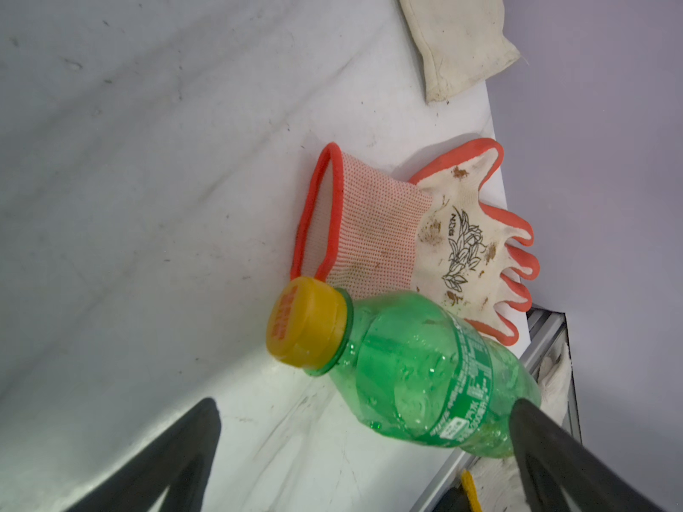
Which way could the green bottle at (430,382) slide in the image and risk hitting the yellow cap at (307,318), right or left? Left.
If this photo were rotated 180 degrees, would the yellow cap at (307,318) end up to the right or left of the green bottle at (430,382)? Right.
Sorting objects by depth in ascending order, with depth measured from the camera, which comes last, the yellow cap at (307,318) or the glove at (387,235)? The glove.
